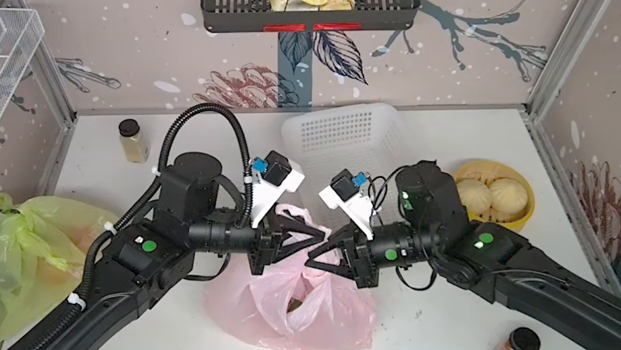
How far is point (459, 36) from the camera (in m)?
1.151
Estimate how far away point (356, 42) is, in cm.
116.7
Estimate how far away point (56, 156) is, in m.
1.204
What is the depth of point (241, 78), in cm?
122.0
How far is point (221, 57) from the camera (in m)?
1.183
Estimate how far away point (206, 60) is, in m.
1.180
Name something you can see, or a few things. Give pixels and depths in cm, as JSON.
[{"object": "green plastic bag", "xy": [32, 259], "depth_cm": 81.7}, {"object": "pale spice jar black lid", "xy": [134, 147], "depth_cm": 109.2}]
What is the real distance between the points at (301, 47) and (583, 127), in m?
0.666
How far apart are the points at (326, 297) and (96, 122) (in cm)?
82.2
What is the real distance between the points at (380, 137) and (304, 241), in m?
0.511
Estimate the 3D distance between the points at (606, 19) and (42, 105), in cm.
126.9
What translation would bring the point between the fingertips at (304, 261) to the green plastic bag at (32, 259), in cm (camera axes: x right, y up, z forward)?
-44.7, -2.2, 11.5
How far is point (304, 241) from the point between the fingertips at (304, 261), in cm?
4.6
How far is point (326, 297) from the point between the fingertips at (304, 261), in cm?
5.8
